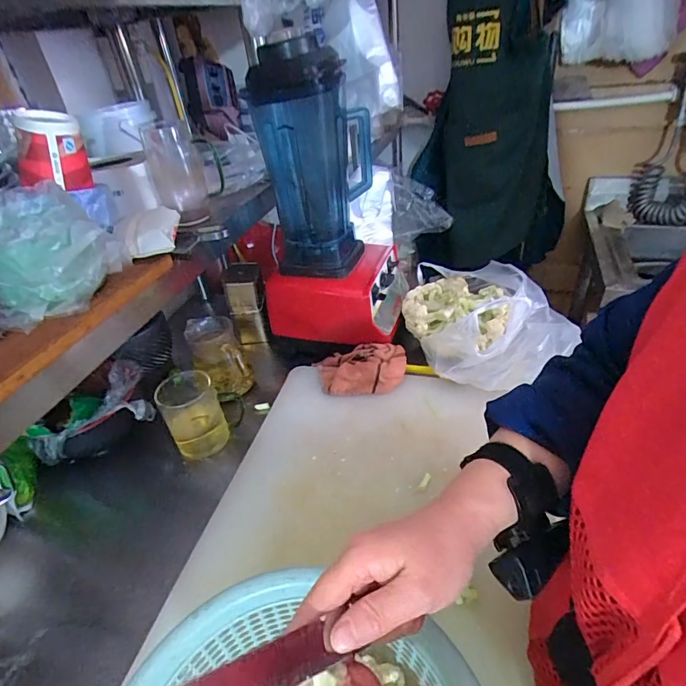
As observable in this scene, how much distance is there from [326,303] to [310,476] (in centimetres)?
28.3

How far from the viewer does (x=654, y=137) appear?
3.684 ft

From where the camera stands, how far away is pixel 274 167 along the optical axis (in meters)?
0.737

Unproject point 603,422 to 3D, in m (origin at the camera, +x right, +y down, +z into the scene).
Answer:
(0.156, 0.048, 0.259)

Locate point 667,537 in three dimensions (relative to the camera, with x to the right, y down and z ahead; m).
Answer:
(0.141, 0.085, 0.189)

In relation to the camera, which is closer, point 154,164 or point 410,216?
point 154,164

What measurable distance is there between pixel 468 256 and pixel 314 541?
924mm

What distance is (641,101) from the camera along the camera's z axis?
1047 mm

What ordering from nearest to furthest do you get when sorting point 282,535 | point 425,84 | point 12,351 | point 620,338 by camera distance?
point 620,338, point 12,351, point 282,535, point 425,84

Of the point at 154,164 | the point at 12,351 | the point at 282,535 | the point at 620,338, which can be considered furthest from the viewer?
the point at 154,164

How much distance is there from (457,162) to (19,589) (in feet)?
3.693

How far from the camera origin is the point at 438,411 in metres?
0.644

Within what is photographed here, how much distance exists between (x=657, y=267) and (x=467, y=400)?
0.760 m

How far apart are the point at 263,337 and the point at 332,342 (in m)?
0.182

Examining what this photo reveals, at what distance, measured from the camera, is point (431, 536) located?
0.269 meters

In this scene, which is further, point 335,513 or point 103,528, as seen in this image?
point 103,528

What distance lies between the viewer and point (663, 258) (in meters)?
1.065

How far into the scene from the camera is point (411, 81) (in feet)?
3.371

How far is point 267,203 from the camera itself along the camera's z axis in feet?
2.570

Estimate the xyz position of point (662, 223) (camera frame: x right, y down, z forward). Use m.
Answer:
(0.801, -0.300, 1.091)

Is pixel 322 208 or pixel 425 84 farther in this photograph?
pixel 425 84

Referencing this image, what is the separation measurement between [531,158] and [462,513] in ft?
3.551

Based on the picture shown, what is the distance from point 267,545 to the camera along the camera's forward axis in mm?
508
